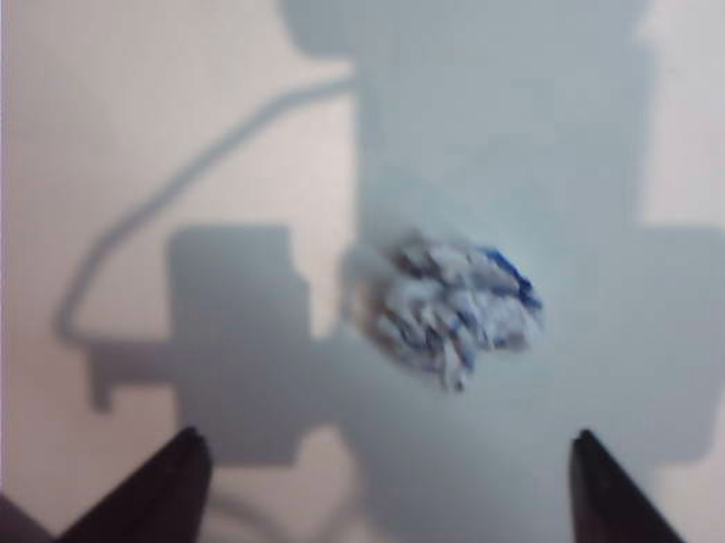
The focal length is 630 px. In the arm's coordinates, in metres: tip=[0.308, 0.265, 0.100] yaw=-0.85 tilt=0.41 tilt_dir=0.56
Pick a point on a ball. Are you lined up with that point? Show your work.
Ball: at (452, 306)
Going straight down, the gripper lands at: (401, 329)
Gap right in the picture ≈ 0.012 m
Gap up in the picture ≈ 0.005 m
Picture right, in the arm's axes = (cos(yaw), sin(yaw)) = (cos(-0.85), sin(-0.85)) = (0.660, -0.751)
Picture up, in the arm's axes = (-sin(yaw), cos(yaw)) = (0.751, 0.660)
Move = gap right × picture right + gap up × picture up = 0.012 × (0.660, -0.751) + 0.005 × (0.751, 0.660) = (0.012, -0.006) m
Goal = tip + move = (0.308, 0.265) + (0.012, -0.006) = (0.320, 0.259) m
Distance to move = √(0.012² + (-0.006)²) = 0.013 m
Lined up (within 0.02 m)? 0.013 < 0.02, so yes
